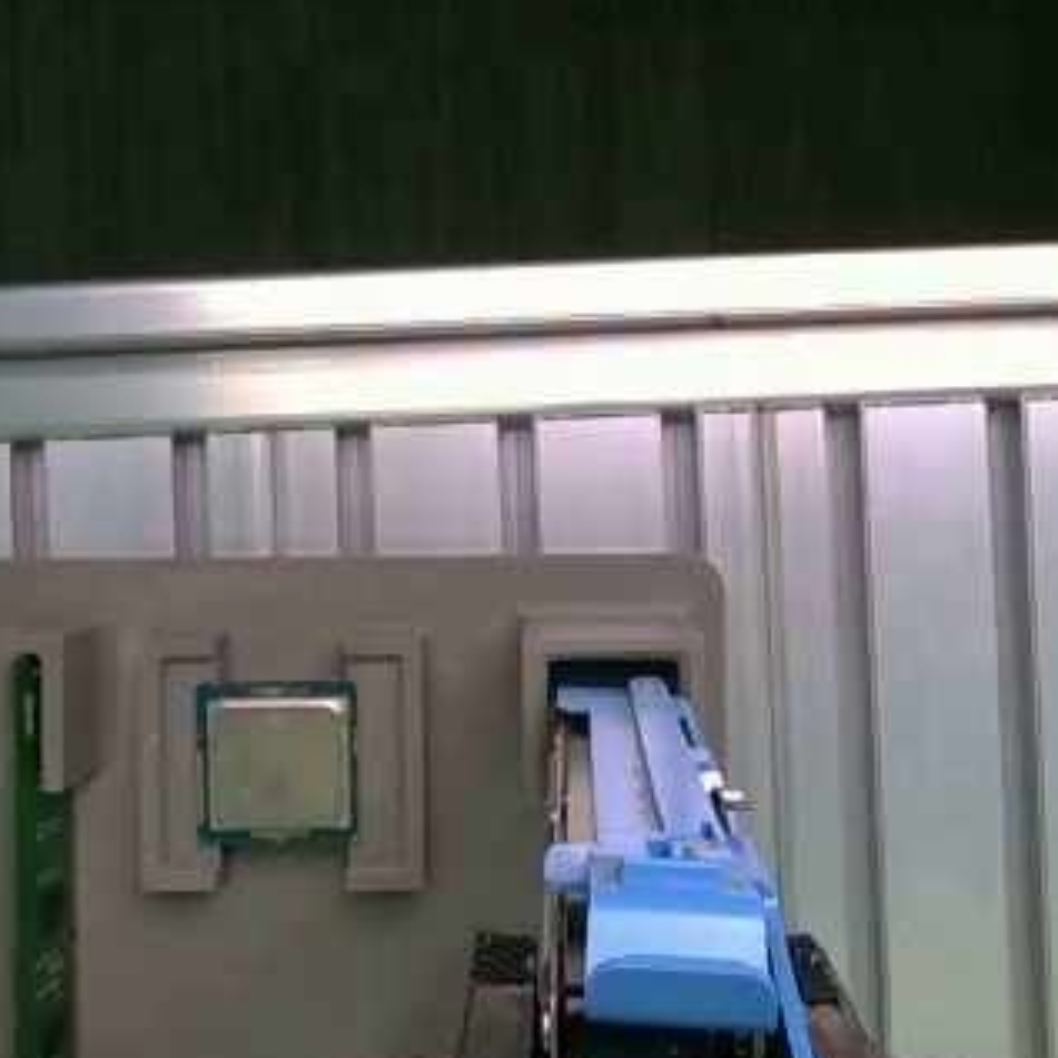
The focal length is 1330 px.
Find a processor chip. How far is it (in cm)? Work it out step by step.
Location: (278, 745)
Opposite edges: (275, 685), (275, 842)
Apparent size = 842 − 685 = 157 px
Actual size ≈ 3.6 cm
Depth = focal length × actual size / apparent size = 1330 × 3.6 / 157 = 30.5 cm
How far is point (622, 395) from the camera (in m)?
0.322
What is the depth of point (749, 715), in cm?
31.9
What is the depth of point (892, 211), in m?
1.145
